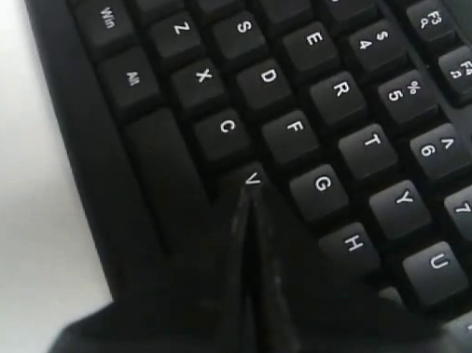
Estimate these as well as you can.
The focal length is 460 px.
gripper-frame up/down to the keyboard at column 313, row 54 (cm; use signs: + is up) = 4.0
jaw tips to the keyboard forward along the gripper's pointing direction (cm) = 4.6
side shift to align with the keyboard (cm; count right as positive) = 2.2
